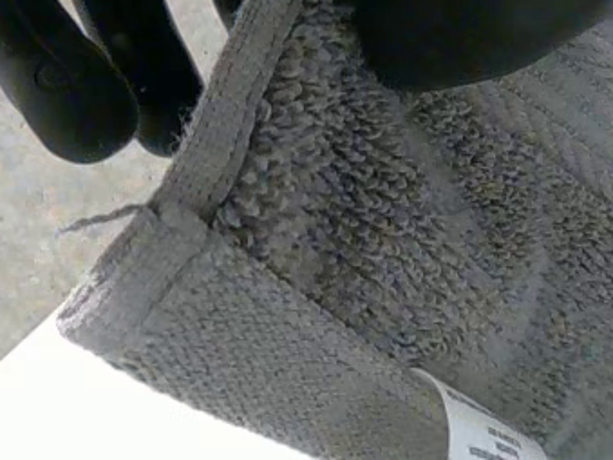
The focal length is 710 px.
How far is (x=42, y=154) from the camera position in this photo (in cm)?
64.7

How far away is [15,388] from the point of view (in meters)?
0.60

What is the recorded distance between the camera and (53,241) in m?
0.67

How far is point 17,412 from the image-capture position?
0.57 m

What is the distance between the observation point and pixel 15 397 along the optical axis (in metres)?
0.59

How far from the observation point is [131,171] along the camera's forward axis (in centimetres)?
67.8

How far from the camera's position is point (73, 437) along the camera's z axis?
48.2cm

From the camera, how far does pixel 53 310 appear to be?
68.1 centimetres

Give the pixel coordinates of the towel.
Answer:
[485, 232]
